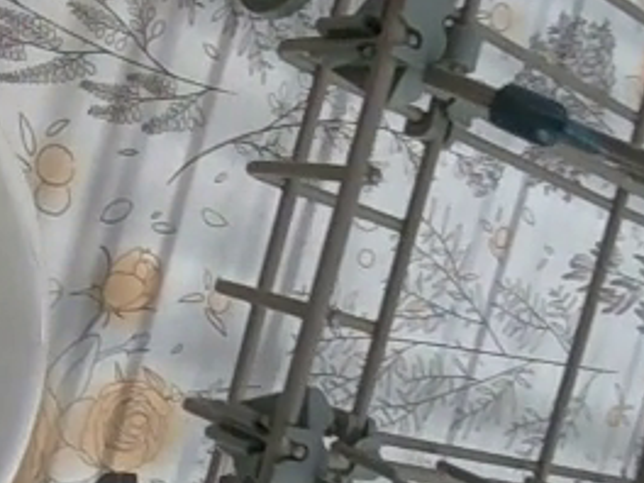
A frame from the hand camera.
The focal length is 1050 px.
**How far apart are pixel (589, 10) and pixel (586, 64) in real space, point to point, in cm? Number only.**
1.8

**How do pixel (530, 81) and pixel (93, 40) compare, which is closer to the camera?**
pixel (93, 40)

**Checking: how far is pixel (589, 10) from my camera right now, in cm? Number only.**
38.2

**Is pixel (640, 28) in front of pixel (135, 369), as seen from the camera? True or false?**
false

**Identify the one closer to the camera: pixel (179, 157) or pixel (586, 64).**
pixel (179, 157)

